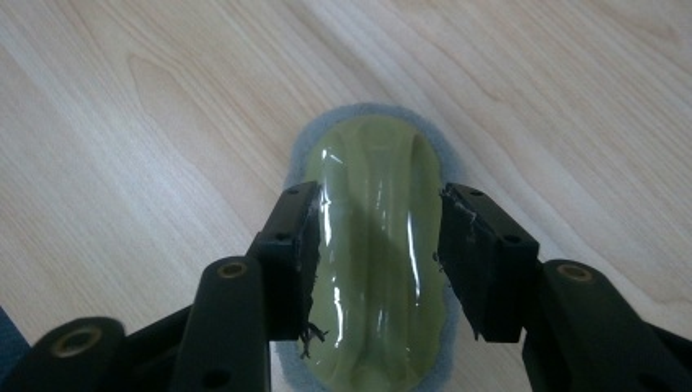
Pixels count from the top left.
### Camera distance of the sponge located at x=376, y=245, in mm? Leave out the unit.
135

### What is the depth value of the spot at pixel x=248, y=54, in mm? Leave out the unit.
186

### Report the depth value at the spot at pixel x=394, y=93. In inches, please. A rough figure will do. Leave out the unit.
7

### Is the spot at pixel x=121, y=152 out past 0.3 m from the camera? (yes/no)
no

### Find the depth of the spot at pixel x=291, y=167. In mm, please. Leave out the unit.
180

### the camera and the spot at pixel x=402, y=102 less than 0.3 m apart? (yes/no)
yes

